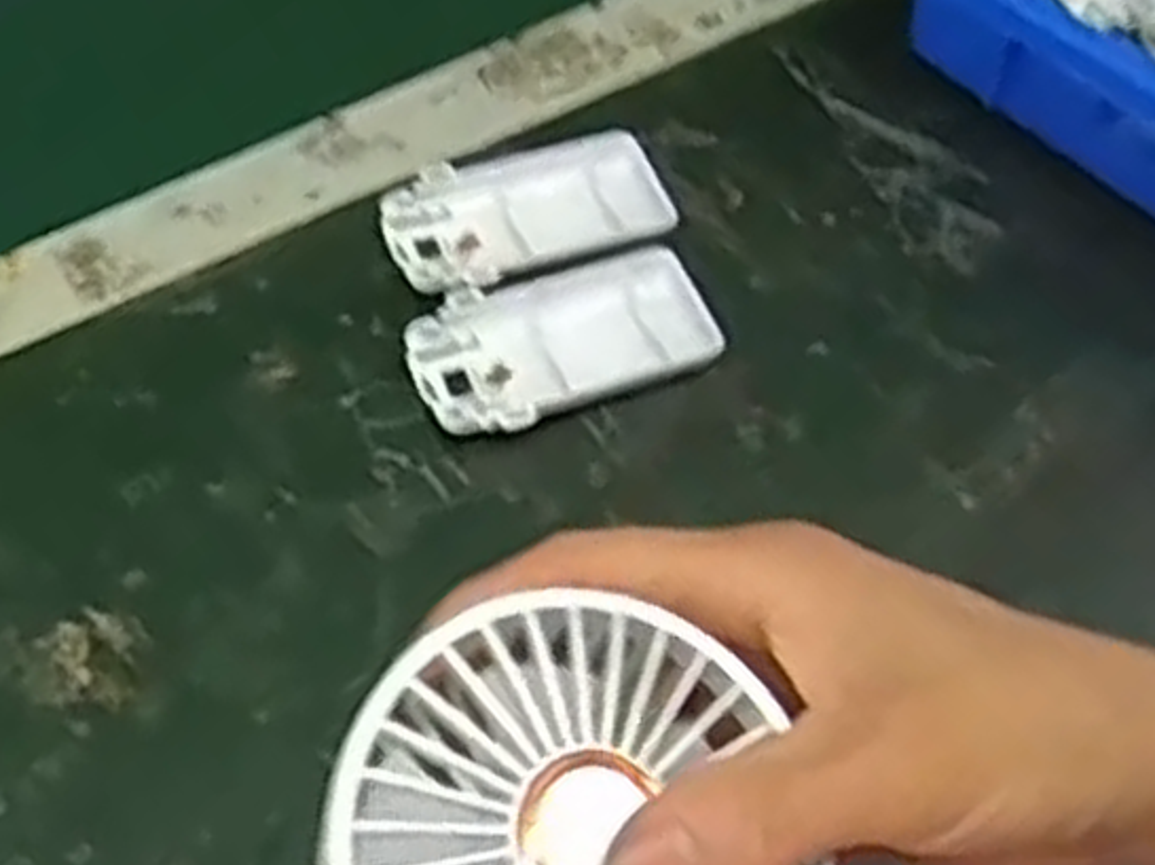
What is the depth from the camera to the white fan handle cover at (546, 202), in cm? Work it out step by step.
Opposite edges: (385, 250), (657, 172)
Actual size across the view ≈ 9.6 cm
Apparent size = √((657 − 385)² + (250 − 172)²) = 283 px
Focal length ≈ 1520 px
Depth = focal length × actual size ÷ apparent size = 1520 × 9.6 ÷ 283 = 51.6 cm
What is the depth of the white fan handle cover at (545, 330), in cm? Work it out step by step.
Opposite edges: (417, 390), (699, 291)
Actual size across the view ≈ 9.4 cm
Apparent size = √((699 − 417)² + (390 − 291)²) = 299 px
Depth = focal length × actual size ÷ apparent size = 1520 × 9.4 ÷ 299 = 47.8 cm
